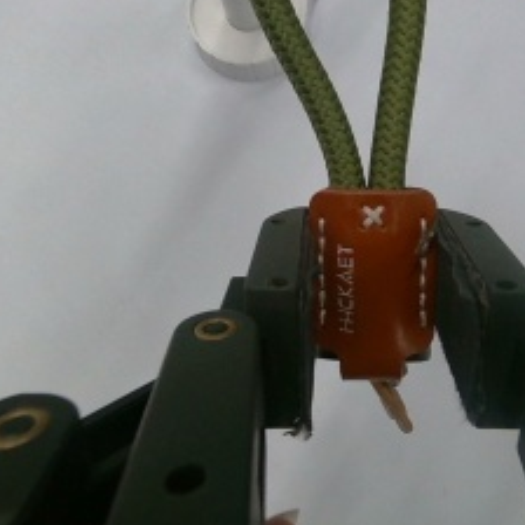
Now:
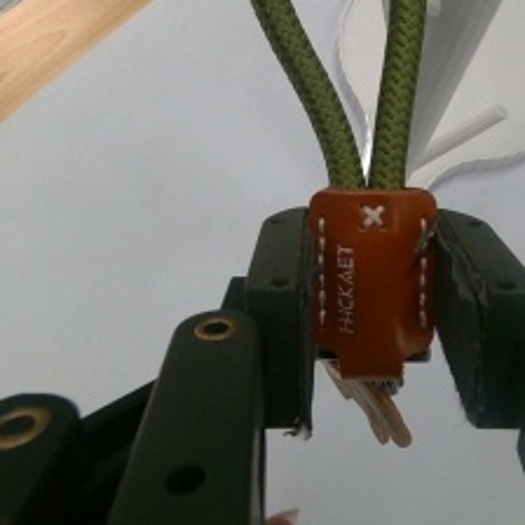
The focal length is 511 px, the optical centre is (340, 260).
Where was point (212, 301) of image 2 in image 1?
[75, 128]
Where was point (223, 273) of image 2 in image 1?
[86, 94]
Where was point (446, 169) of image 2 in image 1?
out of view
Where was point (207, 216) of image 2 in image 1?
[62, 31]
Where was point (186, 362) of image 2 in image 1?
on the gripper
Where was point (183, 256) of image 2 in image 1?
[38, 80]
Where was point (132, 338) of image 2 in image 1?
out of view
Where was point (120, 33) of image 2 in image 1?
out of view
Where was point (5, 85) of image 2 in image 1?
out of view
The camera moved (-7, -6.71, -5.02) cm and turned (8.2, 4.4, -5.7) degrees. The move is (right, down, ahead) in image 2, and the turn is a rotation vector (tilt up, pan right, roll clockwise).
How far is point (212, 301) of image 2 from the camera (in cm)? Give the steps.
In image 1: (75, 128)
Lens distortion: small
Without the rotation = (75, 128) rotated by (-8.2, -4.4, 5.7) degrees = (43, 172)
Shift in x = 43 - 212 = -169 px
Pixels from centre = 43 - 340 = -297 px
Depth = (focal length × move right - pixels from centre × move ahead) / shift = (511 × (-7) - (-297) × (-5.02)) / (-169) = (-3577 - 1490.94) / (-169) = -5067.94 / (-169) = 30.0 cm
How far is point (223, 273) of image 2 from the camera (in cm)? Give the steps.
In image 1: (86, 94)
Lens distortion: small
Without the rotation = (86, 94) rotated by (-8.2, -4.4, 5.7) degrees = (61, 141)
Shift in x = 61 - 223 = -162 px
Pixels from centre = 61 - 340 = -279 px
Depth = (focal length × move right - pixels from centre × move ahead) / shift = (511 × (-7) - (-279) × (-5.02)) / (-162) = (-3577 - 1400.58) / (-162) = -4977.58 / (-162) = 30.7 cm
